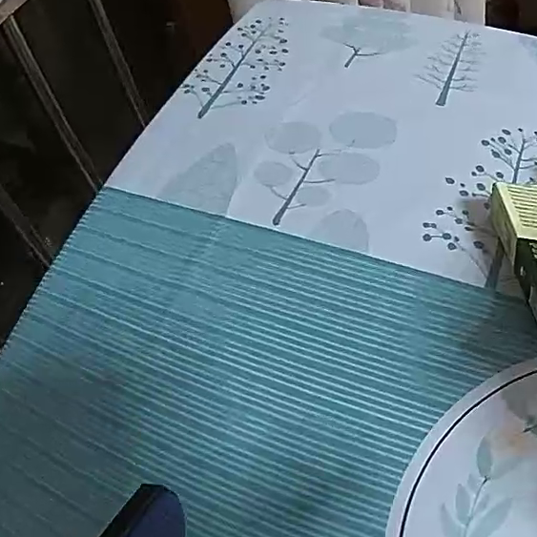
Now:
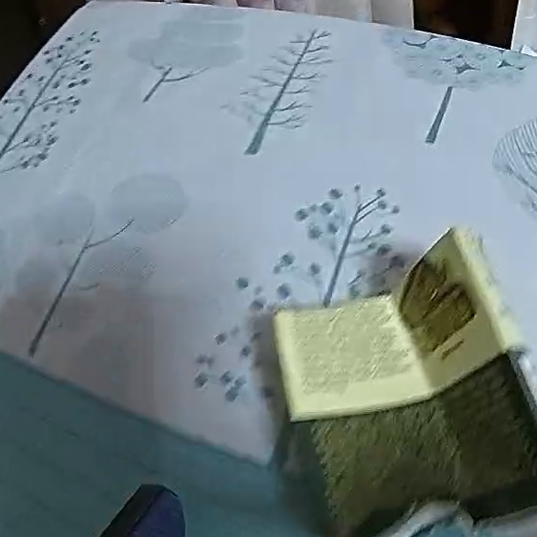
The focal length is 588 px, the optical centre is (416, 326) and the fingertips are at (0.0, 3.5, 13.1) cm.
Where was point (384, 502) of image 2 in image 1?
out of view
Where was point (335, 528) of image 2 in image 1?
out of view
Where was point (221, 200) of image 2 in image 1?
[423, 131]
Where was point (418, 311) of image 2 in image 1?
out of view
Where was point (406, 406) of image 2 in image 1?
out of view
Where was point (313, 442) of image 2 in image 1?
[529, 254]
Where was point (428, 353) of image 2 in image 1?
out of view
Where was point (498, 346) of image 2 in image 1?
out of view
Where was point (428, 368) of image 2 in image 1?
out of view
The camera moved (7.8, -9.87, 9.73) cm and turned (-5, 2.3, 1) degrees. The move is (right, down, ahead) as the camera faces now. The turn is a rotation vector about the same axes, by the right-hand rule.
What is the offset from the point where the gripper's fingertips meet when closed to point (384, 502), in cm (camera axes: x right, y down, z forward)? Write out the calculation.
Same point in image 1: out of view, so can't triangulate
Estimated depth: about 18.4 cm
Right of the camera: about -1.0 cm
Down from the camera: about 5.7 cm
Offset = (right, down, depth) - fingertips = (-1.0, 5.7, 18.4) - (0.0, 3.5, 13.1) = (-1.0, 2.2, 5.3) cm
Would closing now pinch that exact spot? no
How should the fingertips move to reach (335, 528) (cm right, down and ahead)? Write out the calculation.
Same point in image 1: out of view, so can't triangulate
Estimated depth: about 17.5 cm
Right of the camera: about -2.5 cm
Down from the camera: about 6.3 cm
Offset = (right, down, depth) - fingertips = (-2.5, 6.3, 17.5) - (0.0, 3.5, 13.1) = (-2.5, 2.8, 4.4) cm
Would closing now pinch that exact spot? no
